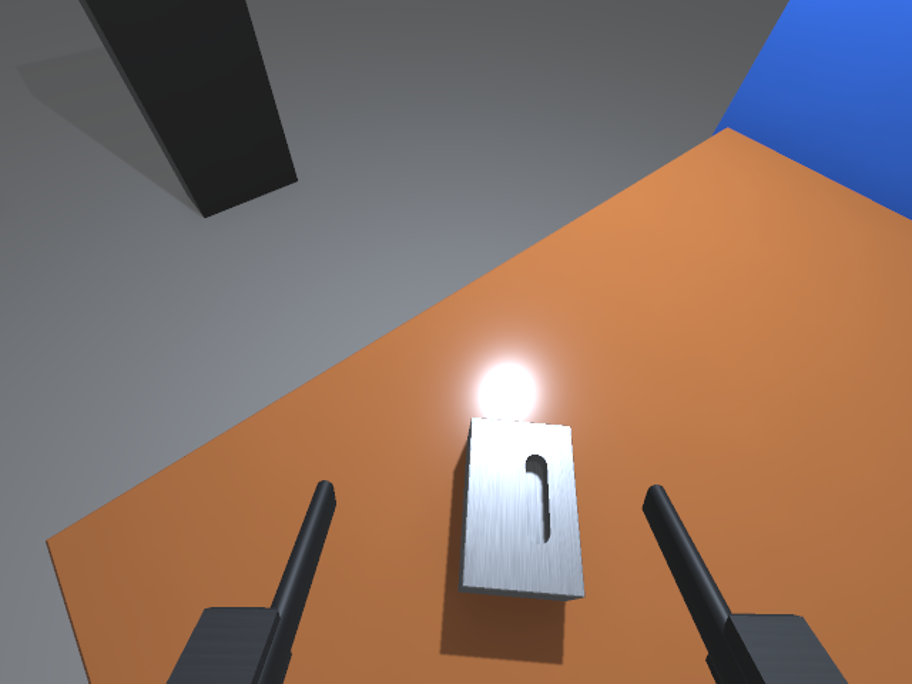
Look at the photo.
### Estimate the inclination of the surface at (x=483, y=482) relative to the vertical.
90°

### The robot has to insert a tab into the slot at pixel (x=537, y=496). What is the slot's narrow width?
0.012 meters

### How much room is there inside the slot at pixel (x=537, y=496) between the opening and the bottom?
0.011 meters

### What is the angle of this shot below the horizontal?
56°

